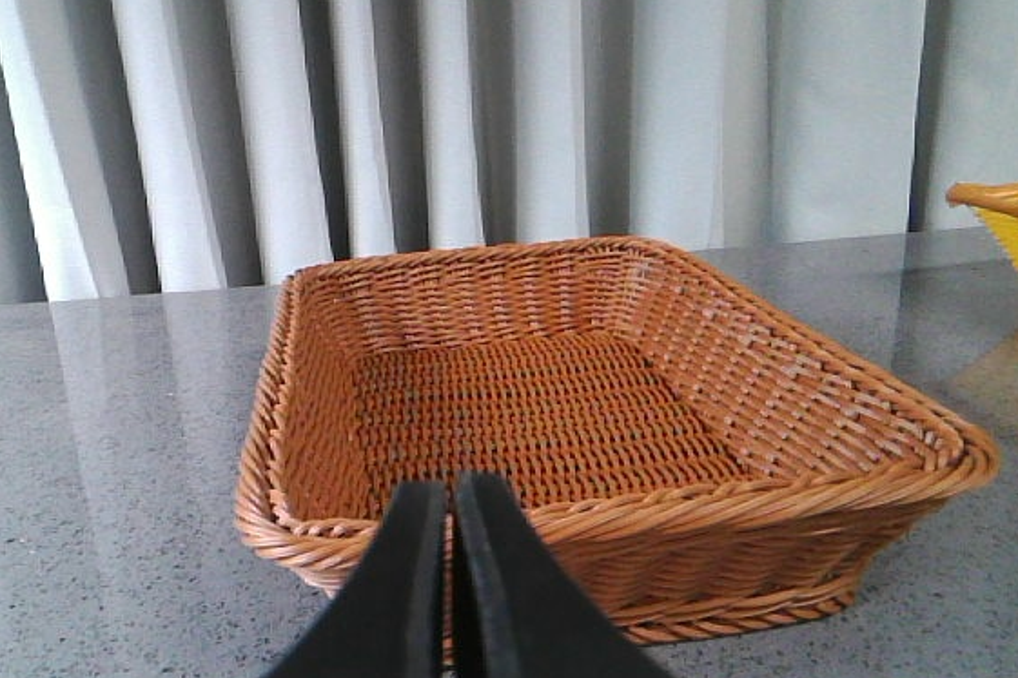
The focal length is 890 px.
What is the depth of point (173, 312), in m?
0.697
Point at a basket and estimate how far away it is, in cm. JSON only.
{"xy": [706, 457], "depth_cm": 40.0}
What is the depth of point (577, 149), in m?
0.740
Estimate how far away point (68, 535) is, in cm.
38.6
